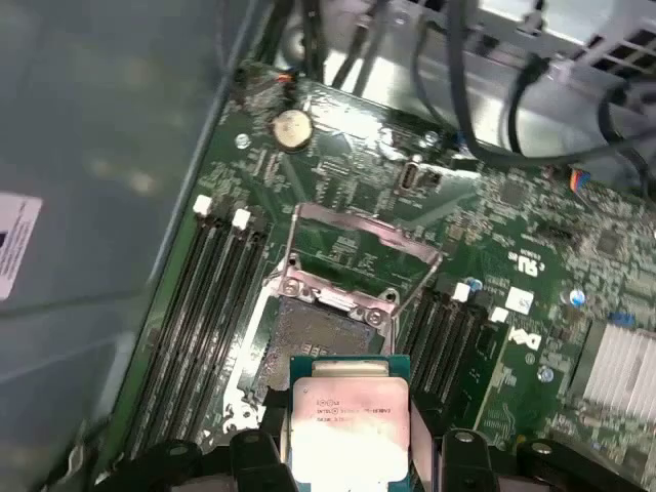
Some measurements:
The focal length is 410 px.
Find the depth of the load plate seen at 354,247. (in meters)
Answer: The camera is 0.218 m from the load plate seen at 354,247.
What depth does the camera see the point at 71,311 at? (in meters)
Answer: 0.150 m from the camera.
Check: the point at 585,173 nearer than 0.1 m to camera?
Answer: No.
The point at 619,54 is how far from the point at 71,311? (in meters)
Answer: Best guess: 0.285 m.
